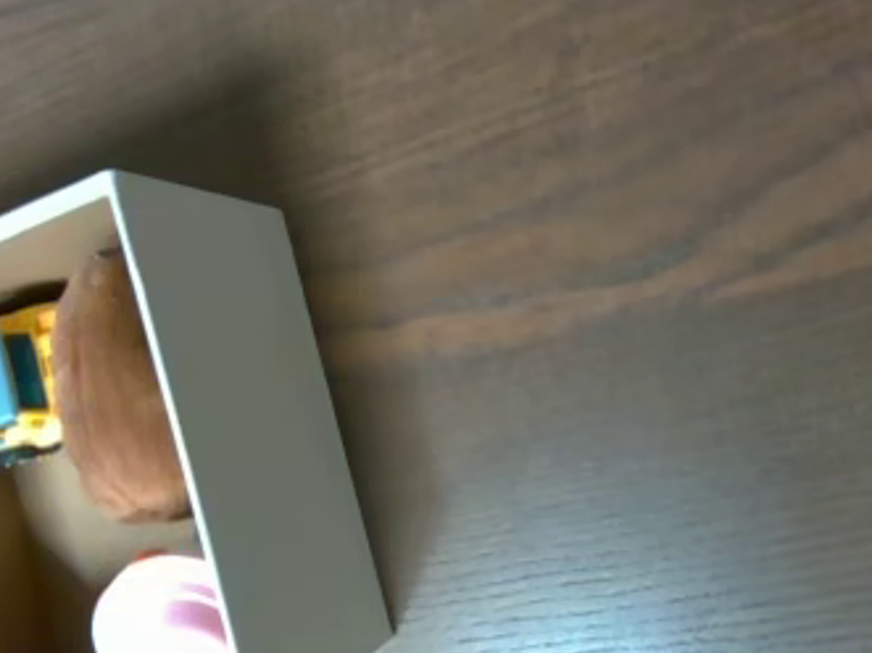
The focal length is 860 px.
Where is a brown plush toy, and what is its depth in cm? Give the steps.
Pixel: (119, 435)
Edge pixels: (77, 272), (139, 520)
Size in pixels = sqrt((139 - 77)^2 + (520 - 272)^2) = 256 px
True size: about 9.2 cm
Distance from the camera = focal length * true size / size in pixels = 860 * 9.2 / 256 = 30.9 cm
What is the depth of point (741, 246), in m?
0.295
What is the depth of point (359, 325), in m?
0.352
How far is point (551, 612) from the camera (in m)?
0.334
